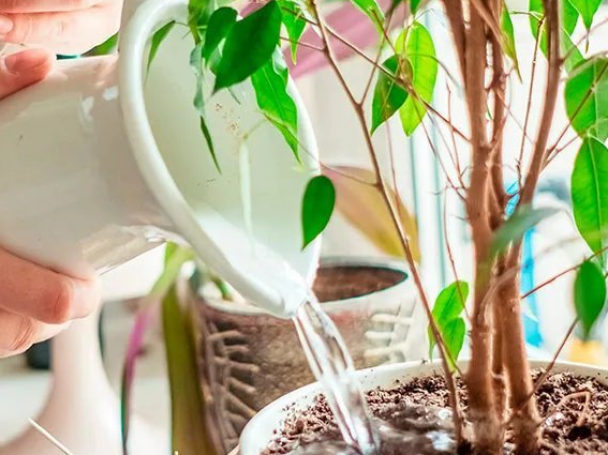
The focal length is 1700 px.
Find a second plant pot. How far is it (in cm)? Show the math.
Position in the image: (276, 350)
Edges: (203, 381), (414, 290)
Size in the image = √((414 − 203)² + (381 − 290)²) = 230 px
Real size ≈ 11.5 cm
Depth = focal length × real size / size in the image = 1700 × 11.5 / 230 = 85.0 cm
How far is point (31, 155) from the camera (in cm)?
60.2
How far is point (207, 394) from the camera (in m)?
0.881
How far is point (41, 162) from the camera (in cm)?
60.0
